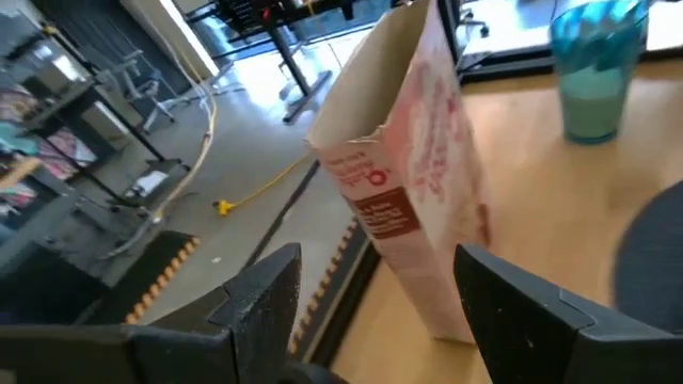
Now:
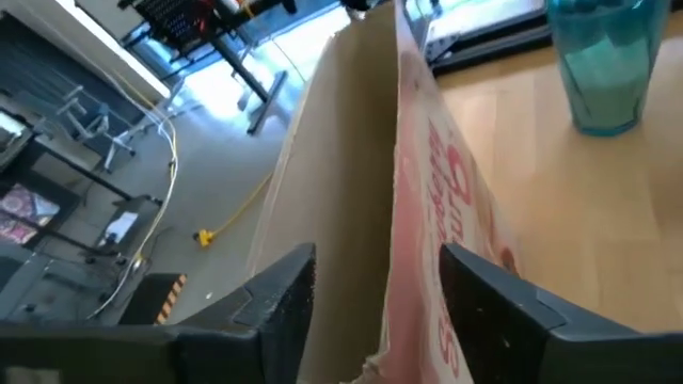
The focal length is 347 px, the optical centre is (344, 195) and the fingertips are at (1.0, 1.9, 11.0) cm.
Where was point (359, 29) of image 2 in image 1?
[405, 11]
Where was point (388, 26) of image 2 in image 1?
[424, 9]
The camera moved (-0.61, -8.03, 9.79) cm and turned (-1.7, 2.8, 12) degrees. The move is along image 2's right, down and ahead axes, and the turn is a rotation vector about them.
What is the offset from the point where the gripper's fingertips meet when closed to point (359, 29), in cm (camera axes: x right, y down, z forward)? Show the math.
Same point in image 1: (405, 11)
Lens distortion: small, but the shift is too small to rely on once the turn is undone
Depth: about 18.5 cm
Right of the camera = (x - centre x) * depth / focal length = (359 - 344) * 18.5 / 347 = 0.8 cm
Down from the camera = (y - centre y) * depth / focal length = (29 - 195) * 18.5 / 347 = -8.9 cm
From the fingertips = (right, down, depth) - fingertips = (0.8, -8.9, 18.5) - (1.0, 1.9, 11.0) = (-0.2, -10.8, 7.5) cm
Would closing now pinch that exact spot? no
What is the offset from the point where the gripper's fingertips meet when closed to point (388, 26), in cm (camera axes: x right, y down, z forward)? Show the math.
Same point in image 1: (424, 9)
Lens distortion: small
With the camera's turn undone = (424, 9) rotated by (1.7, -2.8, -12) degrees = (366, -14)
Parallax in y = -14 - 26 = -40 px
Pixels from centre = -14 - 195 = -209 px
Depth = (focal length * move down - pixels from centre * move ahead) / parallax = (347 * (-8.03) - (-209) * 9.79) / (-40) = (-2786.41 - (-2046.11)) / (-40) = -740.3 / (-40) = 18.5 cm
Right of the camera = (x - centre x) * depth / focal length = (388 - 344) * 18.5 / 347 = 2.3 cm
Down from the camera = (y - centre y) * depth / focal length = (26 - 195) * 18.5 / 347 = -9.0 cm
From the fingertips = (right, down, depth) - fingertips = (2.3, -9.0, 18.5) - (1.0, 1.9, 11.0) = (1.3, -10.9, 7.5) cm
Would closing now pinch that exact spot? no
